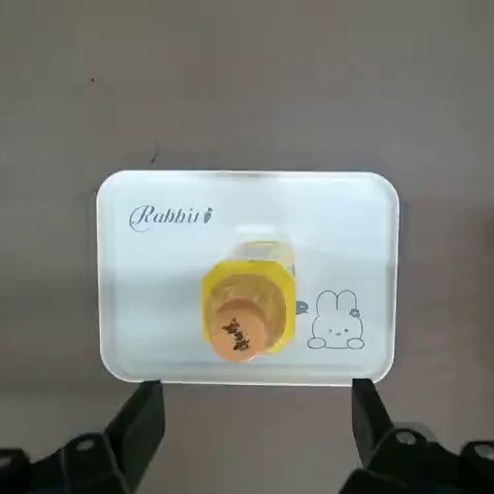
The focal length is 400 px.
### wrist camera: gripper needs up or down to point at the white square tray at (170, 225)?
up

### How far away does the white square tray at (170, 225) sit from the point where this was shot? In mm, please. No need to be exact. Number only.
413

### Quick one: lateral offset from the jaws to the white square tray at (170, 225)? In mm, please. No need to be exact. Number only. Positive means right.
-108

